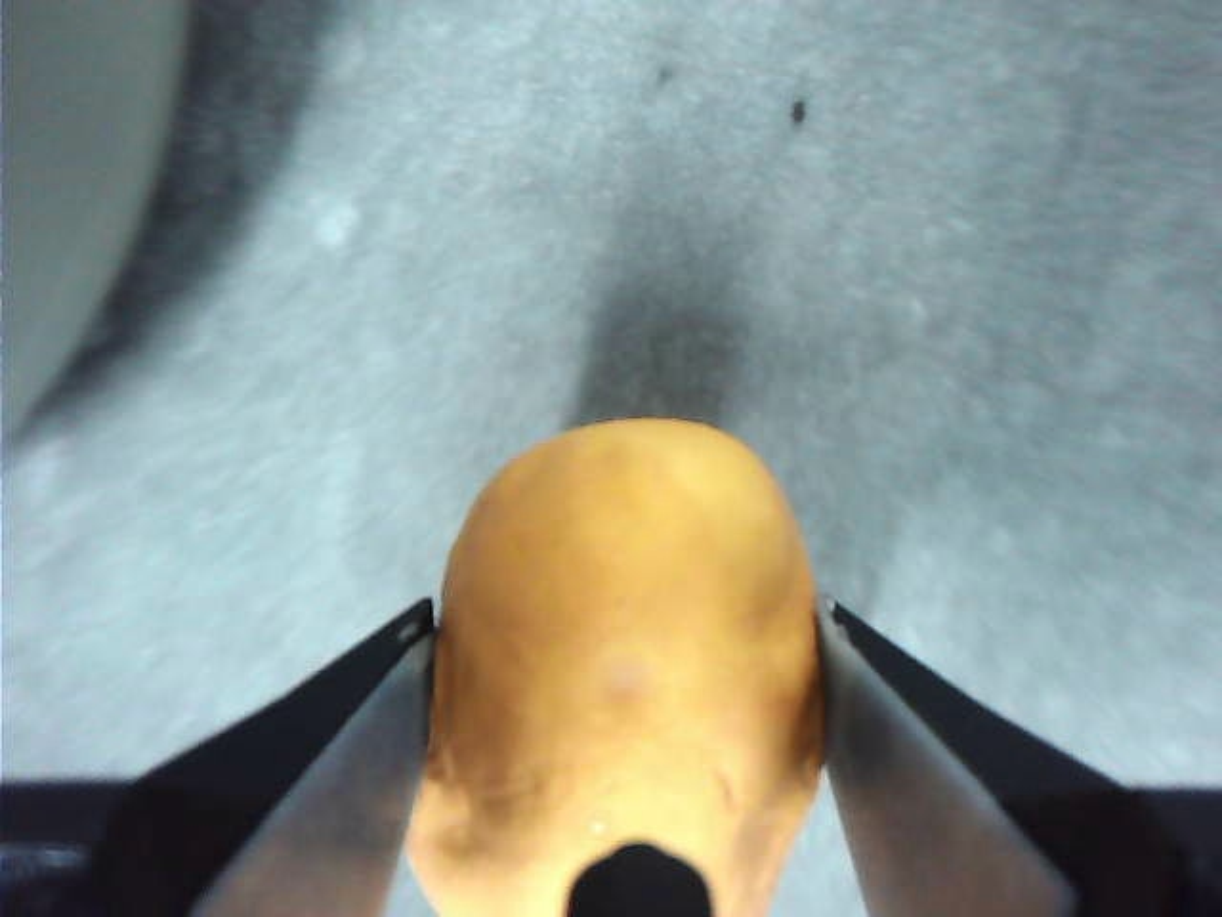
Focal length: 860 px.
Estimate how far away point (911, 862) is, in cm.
9.7
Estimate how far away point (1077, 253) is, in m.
0.15
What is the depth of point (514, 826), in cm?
9.9
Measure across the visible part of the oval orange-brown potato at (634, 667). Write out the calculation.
Real span ≈ 5.0 cm
Edge pixels: (436, 667), (816, 667)
Span in the image = 816 - 436 = 380 px
